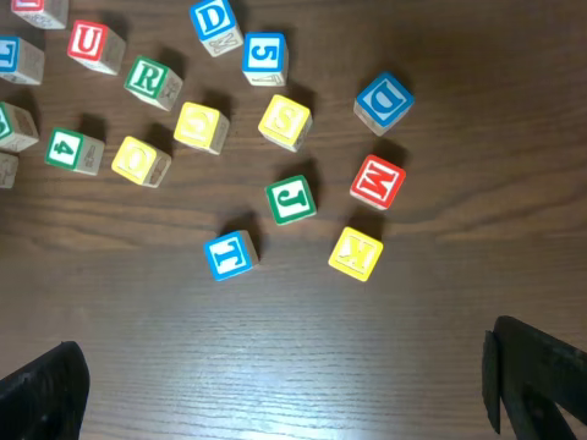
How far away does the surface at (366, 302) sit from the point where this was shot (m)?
0.313
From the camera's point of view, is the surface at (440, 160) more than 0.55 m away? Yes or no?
no
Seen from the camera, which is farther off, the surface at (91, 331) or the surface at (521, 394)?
surface at (91, 331)
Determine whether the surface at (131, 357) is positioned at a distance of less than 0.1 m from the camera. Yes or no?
no
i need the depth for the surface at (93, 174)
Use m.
0.332
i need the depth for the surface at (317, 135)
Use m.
0.319
